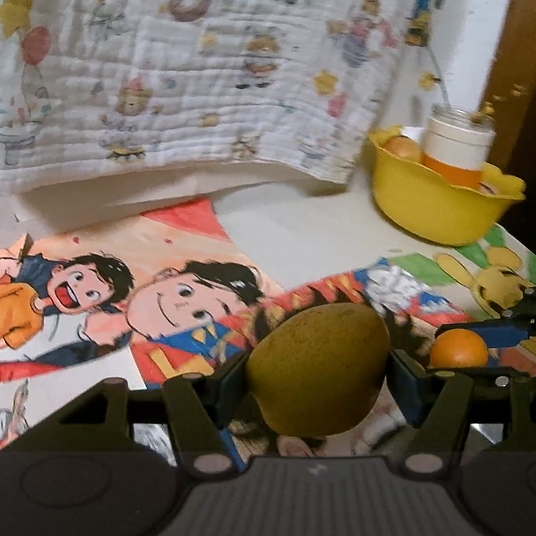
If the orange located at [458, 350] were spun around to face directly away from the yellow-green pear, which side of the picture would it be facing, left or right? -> Right.
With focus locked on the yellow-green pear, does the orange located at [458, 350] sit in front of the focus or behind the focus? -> Behind the focus.
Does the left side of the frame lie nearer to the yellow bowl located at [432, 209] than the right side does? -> No.
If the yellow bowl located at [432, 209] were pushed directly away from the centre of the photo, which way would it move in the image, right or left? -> Right.
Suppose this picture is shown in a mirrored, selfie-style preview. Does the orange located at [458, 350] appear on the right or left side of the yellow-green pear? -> Left.
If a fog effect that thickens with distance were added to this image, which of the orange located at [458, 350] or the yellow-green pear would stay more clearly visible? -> The yellow-green pear.
